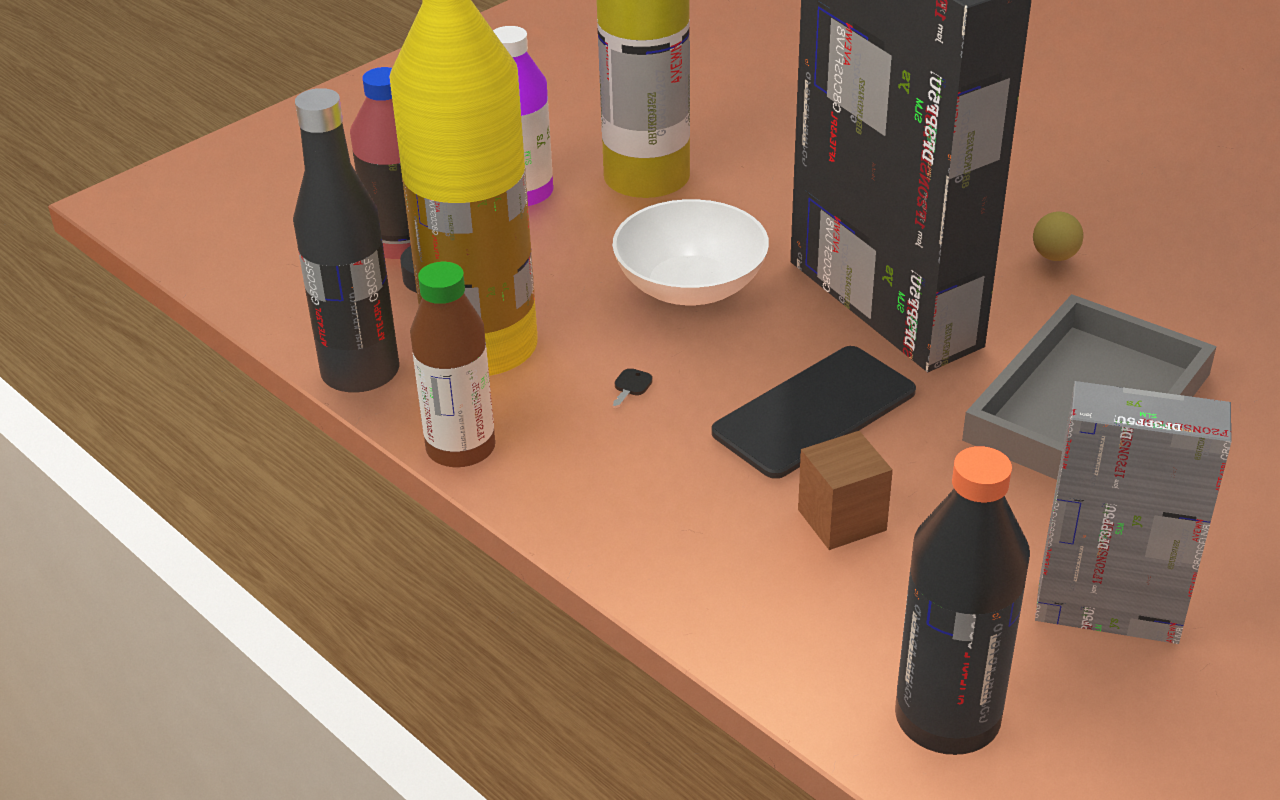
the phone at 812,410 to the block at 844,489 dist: 14 centimetres
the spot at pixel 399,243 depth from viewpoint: 141 centimetres
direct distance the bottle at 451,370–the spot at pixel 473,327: 3 centimetres
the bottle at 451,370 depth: 116 centimetres
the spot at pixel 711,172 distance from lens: 151 centimetres
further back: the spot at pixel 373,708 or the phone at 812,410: the phone at 812,410
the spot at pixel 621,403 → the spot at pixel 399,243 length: 27 centimetres
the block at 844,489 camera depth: 111 centimetres
